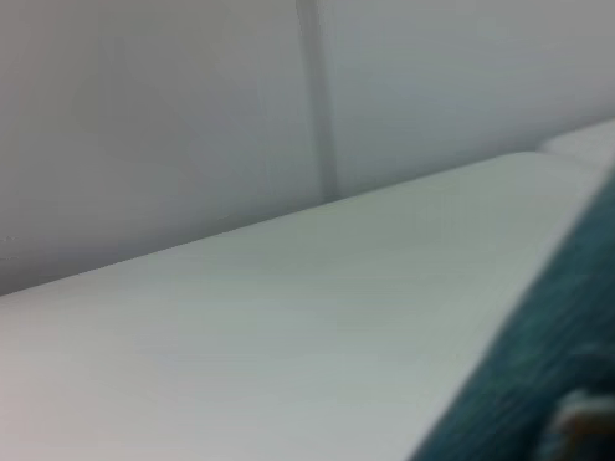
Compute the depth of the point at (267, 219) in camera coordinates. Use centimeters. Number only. 61.8
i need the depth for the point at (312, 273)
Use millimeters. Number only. 503
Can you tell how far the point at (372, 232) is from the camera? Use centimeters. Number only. 55.5
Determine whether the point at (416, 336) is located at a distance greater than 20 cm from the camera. yes
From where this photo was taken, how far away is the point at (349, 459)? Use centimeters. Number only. 31.8
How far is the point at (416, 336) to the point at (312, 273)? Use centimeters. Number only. 11.6
